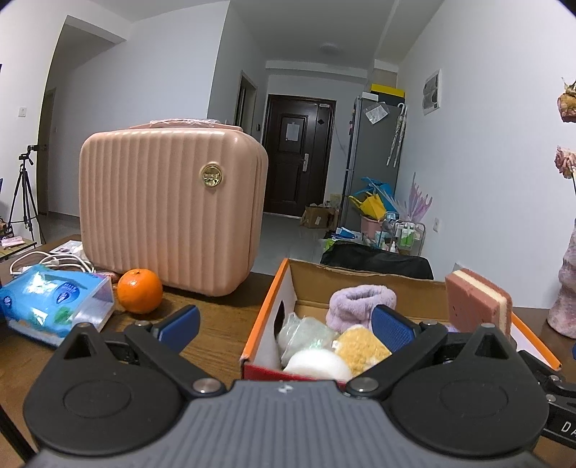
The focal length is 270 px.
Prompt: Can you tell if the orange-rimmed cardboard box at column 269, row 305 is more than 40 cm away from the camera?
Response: No

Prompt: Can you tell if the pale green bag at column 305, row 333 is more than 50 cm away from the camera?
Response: No

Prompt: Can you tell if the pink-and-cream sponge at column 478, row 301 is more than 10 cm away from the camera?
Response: Yes

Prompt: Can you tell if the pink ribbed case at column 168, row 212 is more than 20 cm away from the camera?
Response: Yes

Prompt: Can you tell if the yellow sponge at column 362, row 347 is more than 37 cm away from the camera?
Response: No

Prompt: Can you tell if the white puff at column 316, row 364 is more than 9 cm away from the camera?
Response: Yes

